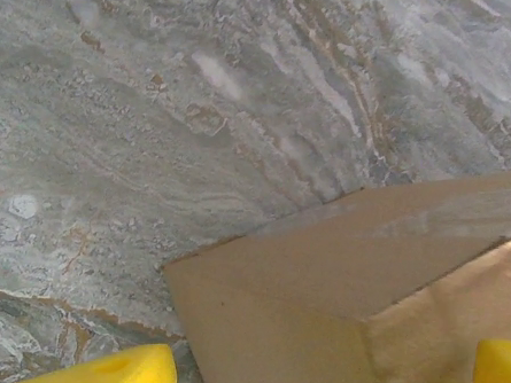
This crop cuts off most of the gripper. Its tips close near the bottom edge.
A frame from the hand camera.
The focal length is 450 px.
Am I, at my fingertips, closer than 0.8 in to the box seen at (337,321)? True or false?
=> true
